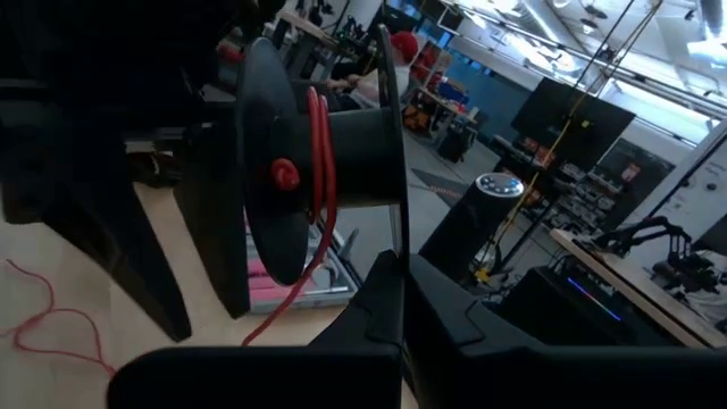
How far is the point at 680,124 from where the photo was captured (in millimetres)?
3987

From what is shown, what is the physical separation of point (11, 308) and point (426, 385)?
17.00 inches

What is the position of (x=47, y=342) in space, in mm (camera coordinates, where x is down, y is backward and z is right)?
(123, -329, -288)

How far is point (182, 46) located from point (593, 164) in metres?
2.609

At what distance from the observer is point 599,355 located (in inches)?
1.41

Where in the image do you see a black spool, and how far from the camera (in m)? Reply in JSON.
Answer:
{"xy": [340, 159], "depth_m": 0.108}

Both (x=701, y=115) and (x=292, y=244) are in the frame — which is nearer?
(x=292, y=244)

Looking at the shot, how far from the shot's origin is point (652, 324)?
1.920 metres

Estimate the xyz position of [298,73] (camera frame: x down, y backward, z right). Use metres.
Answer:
(-1.021, -2.828, -0.526)

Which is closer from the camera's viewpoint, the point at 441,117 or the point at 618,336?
the point at 618,336

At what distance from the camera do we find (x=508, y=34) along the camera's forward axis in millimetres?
4784

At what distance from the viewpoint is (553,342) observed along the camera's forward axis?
1822mm

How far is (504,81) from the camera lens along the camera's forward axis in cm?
483.3

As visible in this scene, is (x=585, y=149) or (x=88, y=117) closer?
(x=88, y=117)

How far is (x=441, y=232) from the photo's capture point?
1.067m

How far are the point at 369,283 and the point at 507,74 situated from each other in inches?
213.12

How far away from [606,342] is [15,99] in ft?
6.826

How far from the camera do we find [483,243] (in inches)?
40.71
